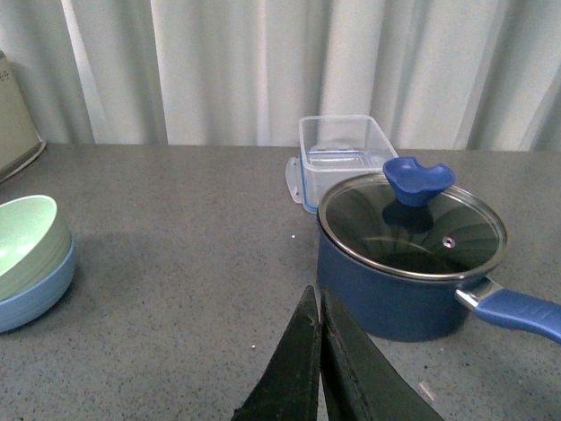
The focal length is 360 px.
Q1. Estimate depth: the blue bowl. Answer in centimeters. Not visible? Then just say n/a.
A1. 30.6

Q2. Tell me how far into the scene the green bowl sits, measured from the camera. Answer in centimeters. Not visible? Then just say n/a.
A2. 37.8

